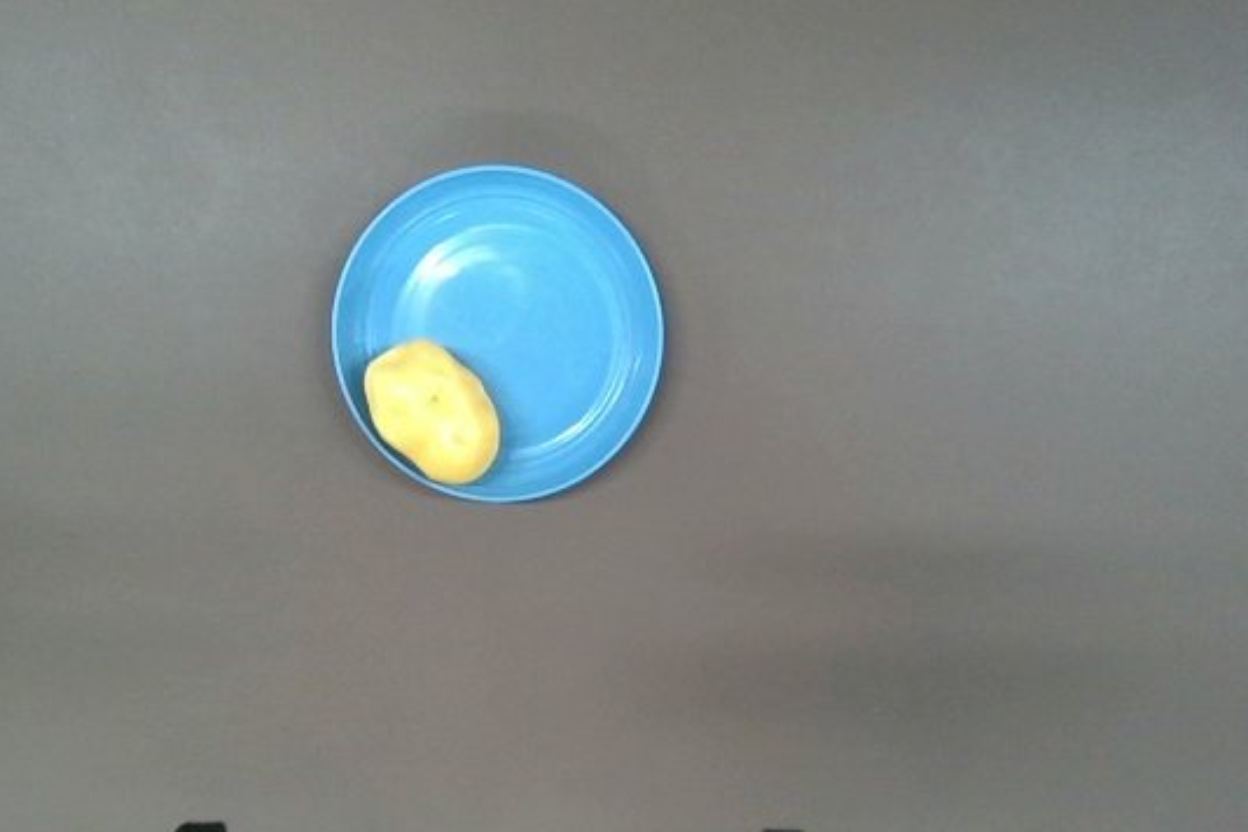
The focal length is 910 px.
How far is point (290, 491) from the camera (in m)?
0.59
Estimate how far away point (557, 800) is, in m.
0.64
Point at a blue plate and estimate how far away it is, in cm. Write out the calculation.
Location: (505, 265)
Edge pixels: (380, 215), (616, 451)
Span in the image = √((616 − 380)² + (451 − 215)²) = 334 px
True span ≈ 20.0 cm
Distance = focal length × true span ÷ span in the image = 910 × 20.0 ÷ 334 = 54.5 cm
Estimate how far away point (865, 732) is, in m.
0.63
